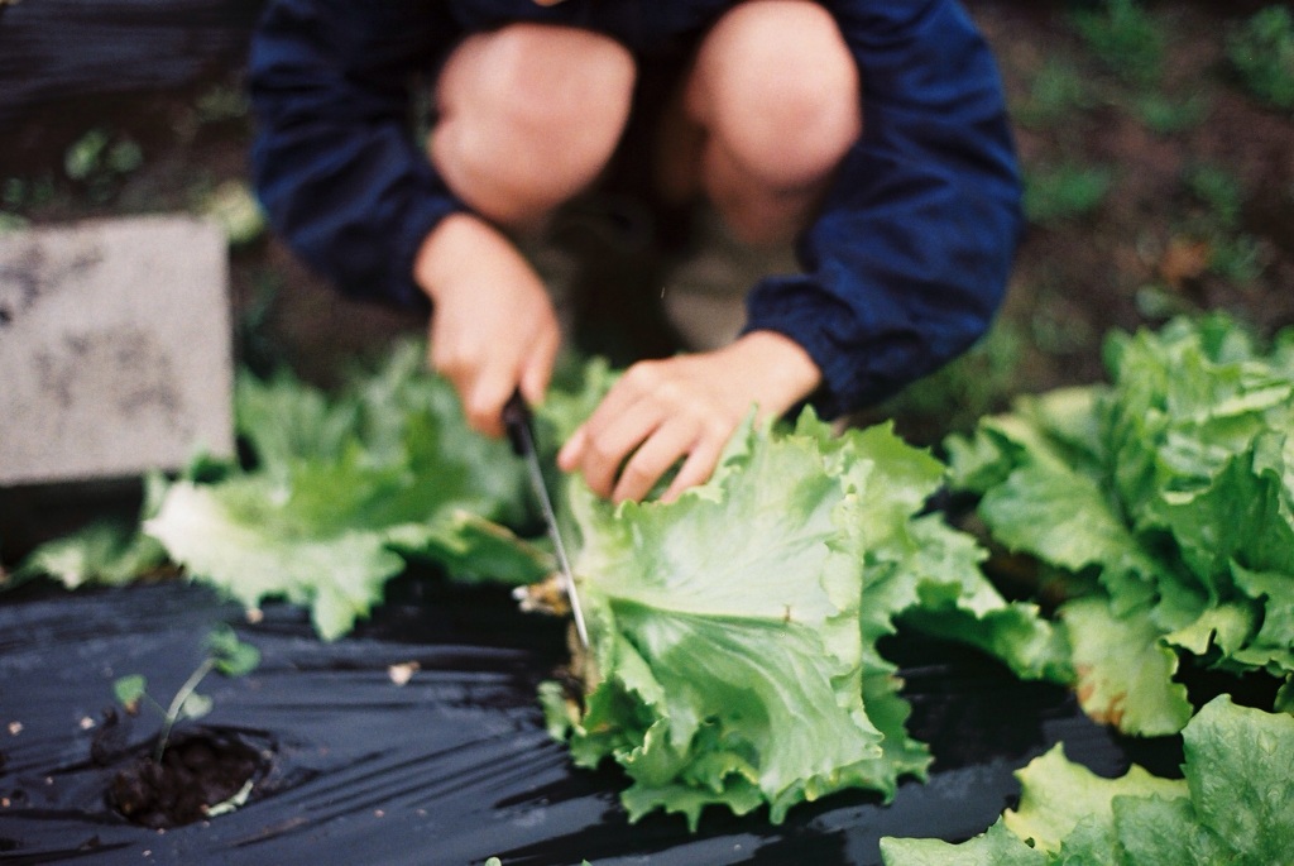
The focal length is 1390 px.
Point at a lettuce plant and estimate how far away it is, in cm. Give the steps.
Location: (771, 625)
Opposite edges: (561, 737), (947, 527)
Apparent size = √((947 − 561)² + (737 − 527)²) = 439 px
Physical size ≈ 23.0 cm
Depth = focal length × physical size / apparent size = 1390 × 23.0 / 439 = 72.8 cm
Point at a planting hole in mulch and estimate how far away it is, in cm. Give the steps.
Location: (185, 776)
Opposite edges: (106, 793), (271, 760)
Apparent size = √((271 − 106)² + (793 − 760)²) = 168 px
Physical size ≈ 9.2 cm
Depth = focal length × physical size / apparent size = 1390 × 9.2 / 168 = 76.1 cm
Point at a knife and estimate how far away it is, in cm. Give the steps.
Location: (537, 484)
Opposite edges: (514, 391), (586, 645)
Apparent size = √((586 − 514)² + (645 − 391)²) = 264 px
Physical size ≈ 15.9 cm
Depth = focal length × physical size / apparent size = 1390 × 15.9 / 264 = 83.7 cm
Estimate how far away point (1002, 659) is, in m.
0.815
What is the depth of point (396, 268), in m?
0.895
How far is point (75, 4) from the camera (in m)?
1.135
